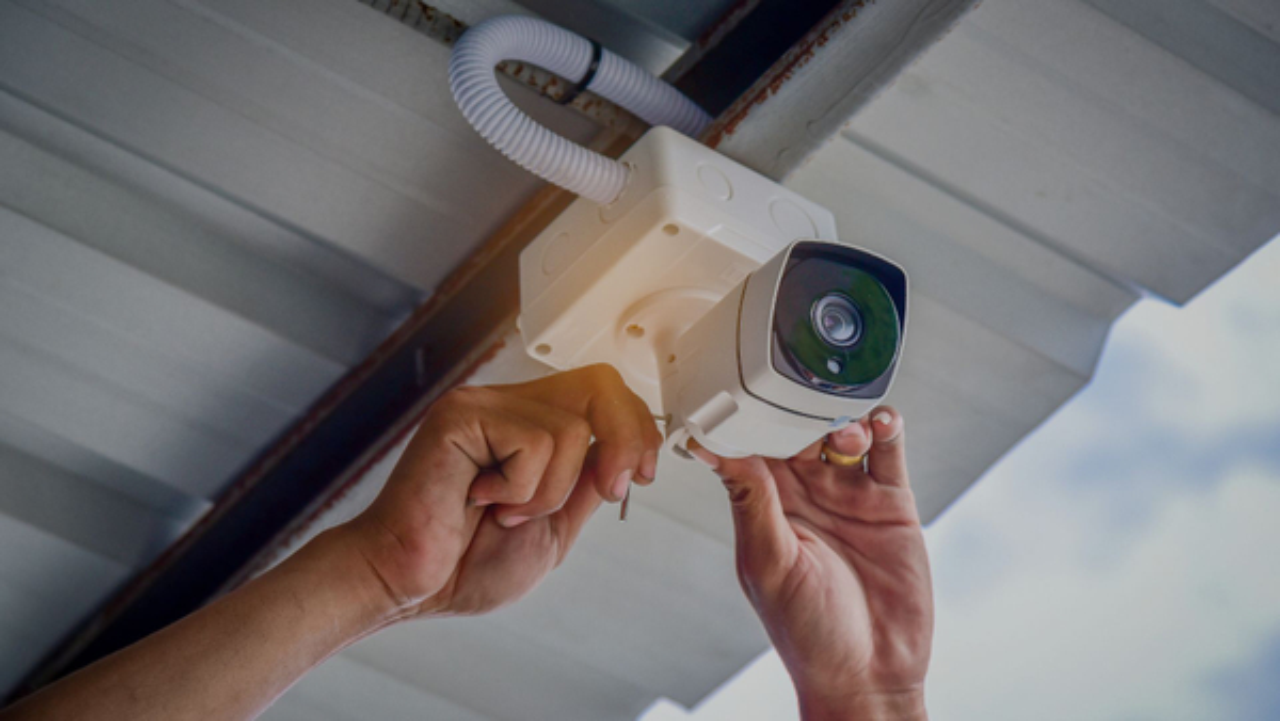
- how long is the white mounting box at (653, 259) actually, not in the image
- Roughly 5.5 inches
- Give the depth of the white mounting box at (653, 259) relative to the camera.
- Roughly 29.2 inches
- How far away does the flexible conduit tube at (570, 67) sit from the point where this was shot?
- Roughly 30.8 inches
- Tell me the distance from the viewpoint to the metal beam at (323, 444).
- Roughly 37.0 inches
